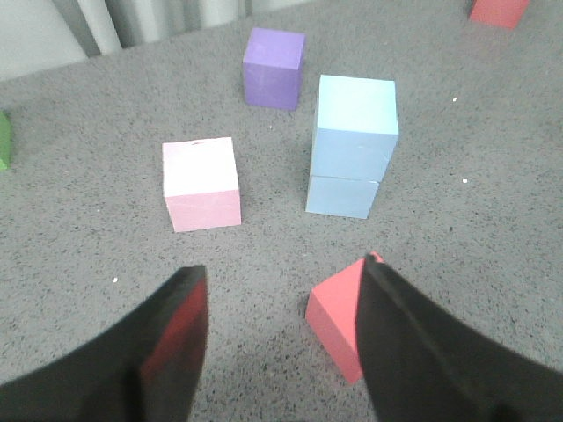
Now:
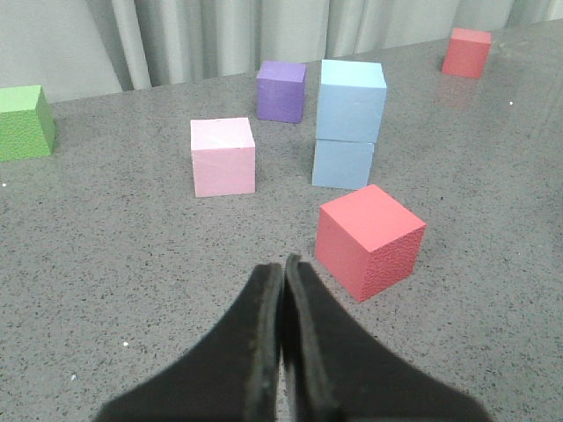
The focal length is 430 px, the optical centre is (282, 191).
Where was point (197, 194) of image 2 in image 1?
[176, 230]
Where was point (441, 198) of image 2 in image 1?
[450, 229]
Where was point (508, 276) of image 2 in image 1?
[513, 345]
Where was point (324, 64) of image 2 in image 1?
[323, 85]
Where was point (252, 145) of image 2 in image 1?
[235, 188]
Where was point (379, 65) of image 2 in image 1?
[392, 86]
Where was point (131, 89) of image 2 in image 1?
[96, 53]
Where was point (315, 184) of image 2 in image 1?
[309, 210]
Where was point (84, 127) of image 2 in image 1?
[44, 120]
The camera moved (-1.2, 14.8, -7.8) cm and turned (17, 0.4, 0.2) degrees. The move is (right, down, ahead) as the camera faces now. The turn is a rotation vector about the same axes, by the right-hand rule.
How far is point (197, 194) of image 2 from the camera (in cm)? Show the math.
Match in image 1: (176, 230)
Lens distortion: small
With the camera's turn undone = (176, 230) rotated by (-17, -0.4, -0.2) degrees = (165, 367)
Shift in y = 367 - 194 = 173 px
Pixels from centre = 367 - 191 = 176 px
Depth = (focal length * move down - pixels from centre * move ahead) / shift = (430 * 14.8 - 176 * (-7.8)) / 173 = (6364 - (-1372.8)) / 173 = 7736.8 / 173 = 44.7 cm
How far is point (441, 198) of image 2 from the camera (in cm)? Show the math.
Match in image 1: (450, 229)
Lens distortion: small
With the camera's turn undone = (450, 229) rotated by (-17, -0.4, -0.2) degrees = (459, 364)
Shift in y = 364 - 198 = 166 px
Pixels from centre = 364 - 191 = 173 px
Depth = (focal length * move down - pixels from centre * move ahead) / shift = (430 * 14.8 - 173 * (-7.8)) / 166 = (6364 - (-1349.4)) / 166 = 7713.4 / 166 = 46.5 cm
